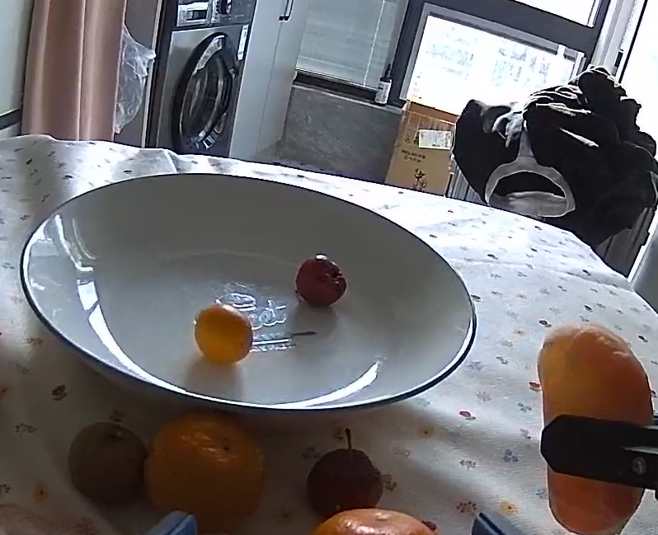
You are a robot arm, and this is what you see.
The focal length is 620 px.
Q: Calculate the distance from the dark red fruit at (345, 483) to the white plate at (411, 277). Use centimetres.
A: 14.4 cm or so.
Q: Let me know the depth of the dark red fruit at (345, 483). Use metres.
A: I'd say 0.197 m.
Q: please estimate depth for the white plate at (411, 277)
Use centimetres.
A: Depth: 31.8 cm.
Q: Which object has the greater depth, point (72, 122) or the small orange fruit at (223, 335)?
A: Point (72, 122) is further away.
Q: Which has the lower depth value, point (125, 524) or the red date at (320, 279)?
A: Point (125, 524) is closest.
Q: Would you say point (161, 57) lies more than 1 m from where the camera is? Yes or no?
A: yes
